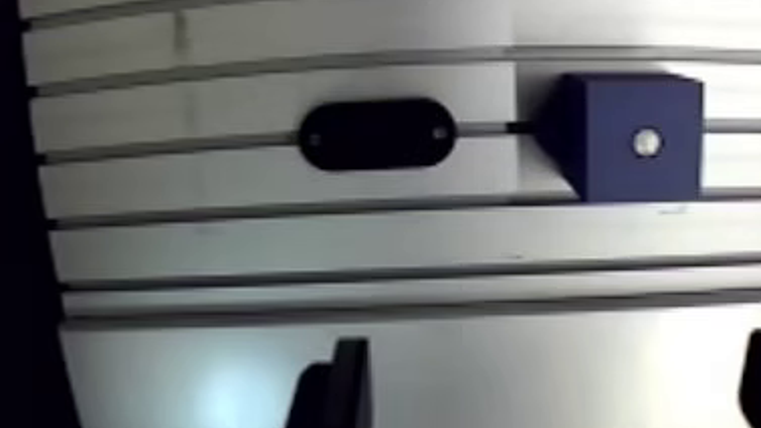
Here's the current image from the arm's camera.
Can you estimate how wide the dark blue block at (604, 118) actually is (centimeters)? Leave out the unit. 7.6
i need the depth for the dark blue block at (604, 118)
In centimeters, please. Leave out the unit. 44.3
